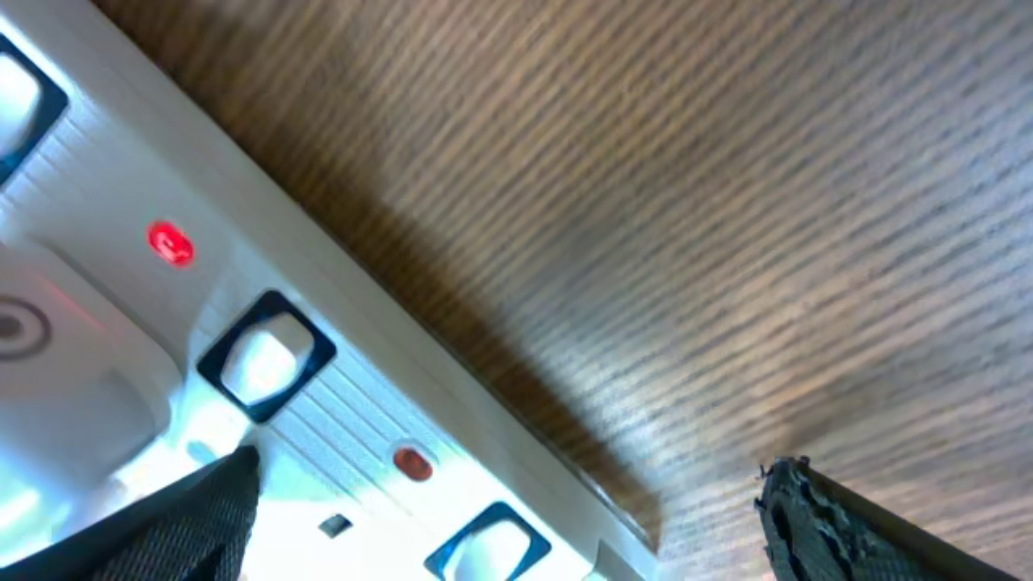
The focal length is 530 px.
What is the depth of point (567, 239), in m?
0.091
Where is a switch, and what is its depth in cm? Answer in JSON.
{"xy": [242, 402], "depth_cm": 9.0}
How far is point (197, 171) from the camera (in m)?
0.083
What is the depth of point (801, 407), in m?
0.095
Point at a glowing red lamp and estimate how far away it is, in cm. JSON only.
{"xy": [170, 242], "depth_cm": 8.2}
